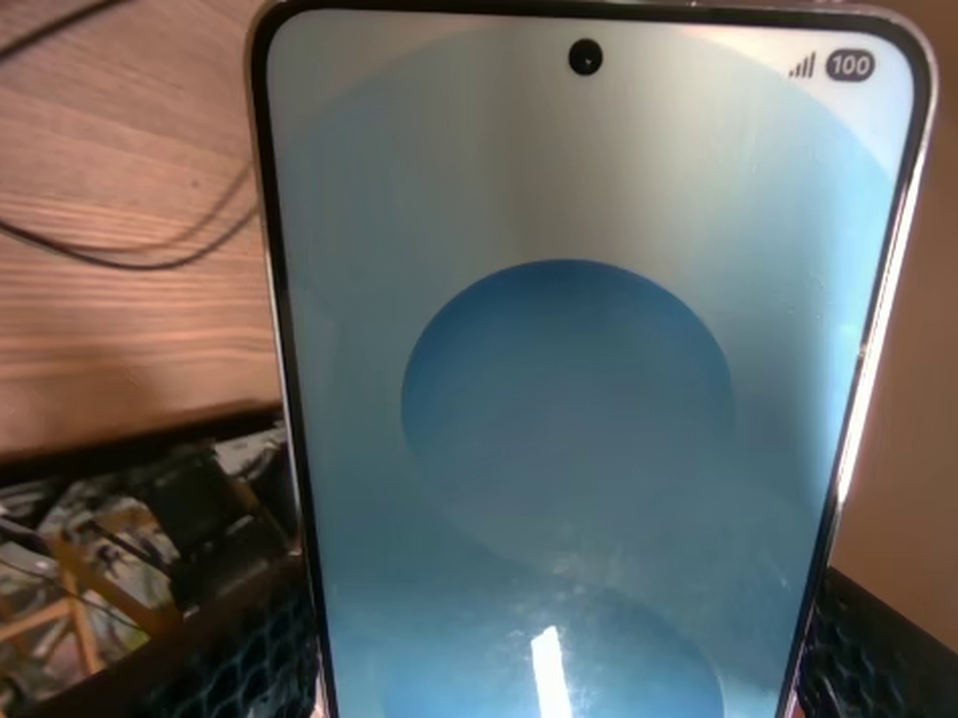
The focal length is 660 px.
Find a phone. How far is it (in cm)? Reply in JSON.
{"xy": [590, 188], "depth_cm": 6.9}
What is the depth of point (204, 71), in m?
0.281
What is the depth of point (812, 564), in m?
0.085
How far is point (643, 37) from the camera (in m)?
0.064
